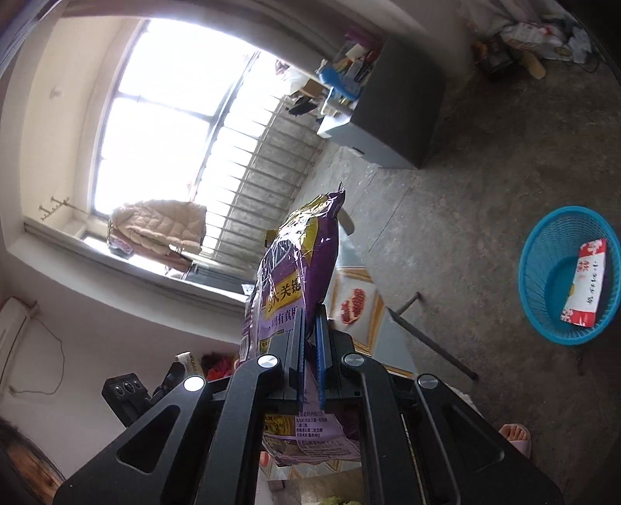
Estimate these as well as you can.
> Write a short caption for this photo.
Gripper holding a purple package indoors
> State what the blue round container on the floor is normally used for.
Holding or carrying items
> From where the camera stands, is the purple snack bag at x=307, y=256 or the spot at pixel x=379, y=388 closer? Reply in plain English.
Of the spot at pixel x=379, y=388 and the purple snack bag at x=307, y=256, the one nearer the lens is the spot at pixel x=379, y=388.
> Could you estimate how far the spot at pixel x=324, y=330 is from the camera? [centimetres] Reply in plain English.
By my estimate, the spot at pixel x=324, y=330 is 9.8 centimeters from the camera.
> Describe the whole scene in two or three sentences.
A black gripper holds a shiny purple package in a room with a bare grey floor, and the view is tilted. A bright window with bars is on the left, with a quilted beige item near it, and a dark cabinet with clutter on top stands nearby. On the right, a blue plastic basket on the floor holds a red and white package.
